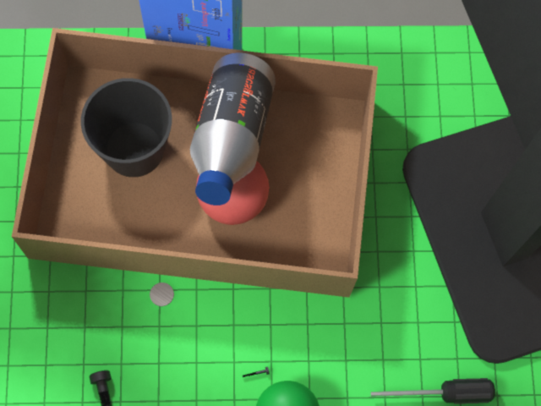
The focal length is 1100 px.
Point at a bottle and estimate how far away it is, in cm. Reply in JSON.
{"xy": [231, 124], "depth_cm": 93.4}
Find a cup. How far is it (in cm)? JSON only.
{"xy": [128, 125], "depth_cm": 105.5}
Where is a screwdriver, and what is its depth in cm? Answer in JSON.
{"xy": [454, 391], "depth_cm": 97.3}
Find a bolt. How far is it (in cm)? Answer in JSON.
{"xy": [101, 386], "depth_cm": 97.3}
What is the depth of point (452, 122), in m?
1.07
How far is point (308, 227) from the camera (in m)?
1.03
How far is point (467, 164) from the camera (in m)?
1.05
